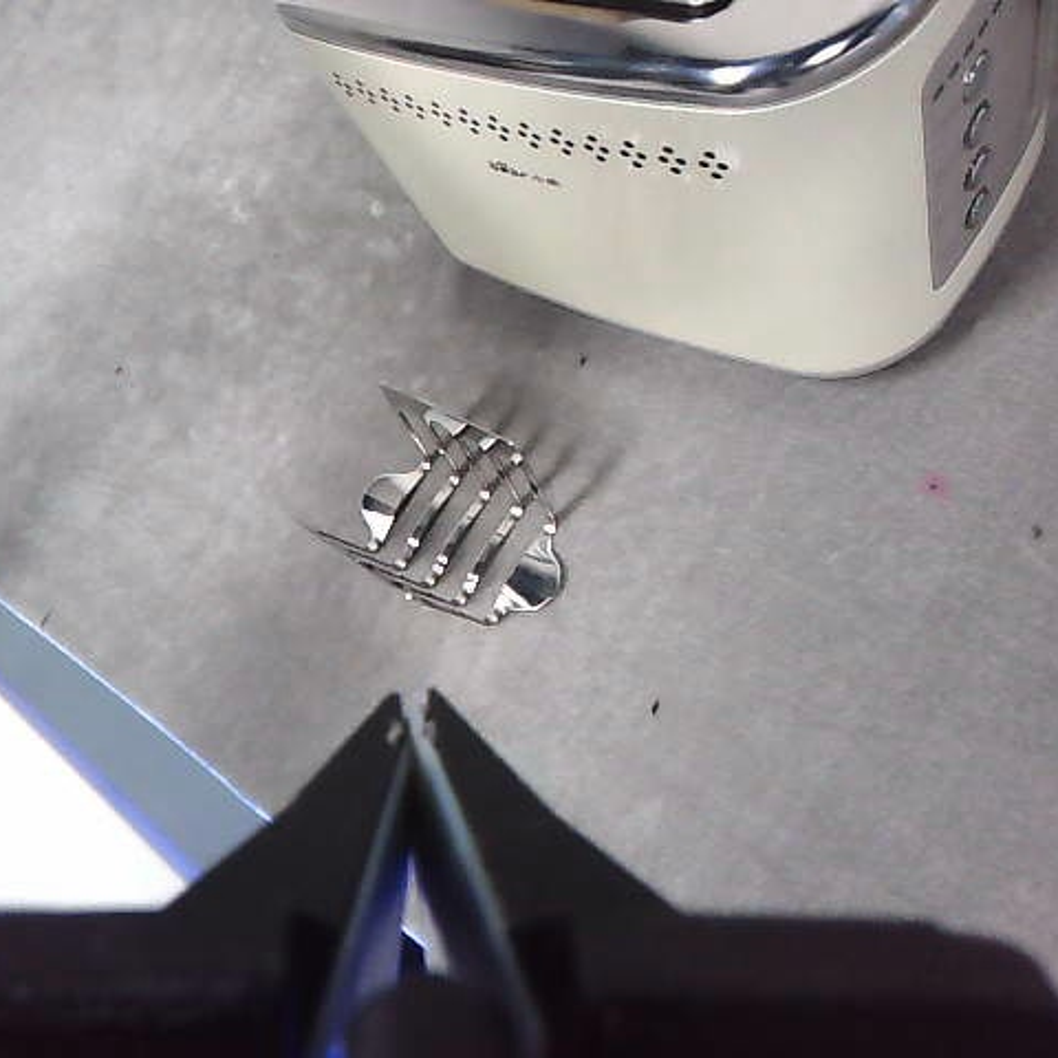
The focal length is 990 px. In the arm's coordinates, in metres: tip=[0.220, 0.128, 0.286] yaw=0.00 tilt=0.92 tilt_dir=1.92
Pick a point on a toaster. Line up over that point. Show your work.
Toaster: at (765, 181)
Where the gripper would land: (729, 945)
Gap right in the image ≈ 0.057 m
Gap up in the image ≈ 0.194 m
Image right, in the arm's axes = (cos(yaw), sin(yaw)) = (cos(0.00), sin(0.00)) = (1.000, 0.000)
Image up, in the arm's axes = (-sin(yaw), cos(yaw)) = (0.000, 1.000)
Move = gap right × image right + gap up × image up = 0.057 × (1.000, 0.000) + 0.194 × (0.000, 1.000) = (0.057, 0.194) m
Goal = tip + move = (0.220, 0.128) + (0.057, 0.194) = (0.277, 0.322) m
Distance to move = √(0.057² + 0.194²) = 0.202 m
Lined up to begin with (within 0.02 m)? 0.202 ≥ 0.02, so no
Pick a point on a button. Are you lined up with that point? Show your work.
Button: at (981, 111)
Where the gripper would land: (729, 945)
Gap right in the image ≈ 0.121 m
Gap up in the image ≈ 0.222 m
Image right, in the arm's axes = (cos(yaw), sin(yaw)) = (cos(0.00), sin(0.00)) = (1.000, 0.000)
Image up, in the arm's axes = (-sin(yaw), cos(yaw)) = (0.000, 1.000)
Move = gap right × image right + gap up × image up = 0.121 × (1.000, 0.000) + 0.222 × (0.000, 1.000) = (0.121, 0.222) m
Goal = tip + move = (0.220, 0.128) + (0.121, 0.222) = (0.341, 0.350) m
Distance to move = √(0.121² + 0.222²) = 0.253 m
Lined up (within 0.02 m)? 0.253 ≥ 0.02, so no
